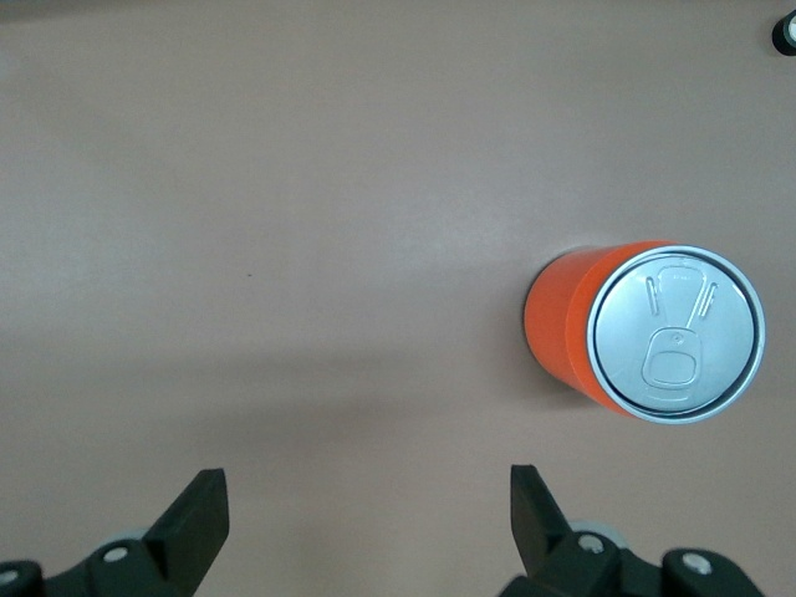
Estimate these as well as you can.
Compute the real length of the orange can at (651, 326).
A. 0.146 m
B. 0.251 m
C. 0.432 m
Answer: B
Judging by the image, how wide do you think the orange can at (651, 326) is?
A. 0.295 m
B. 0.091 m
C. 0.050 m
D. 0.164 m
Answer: D
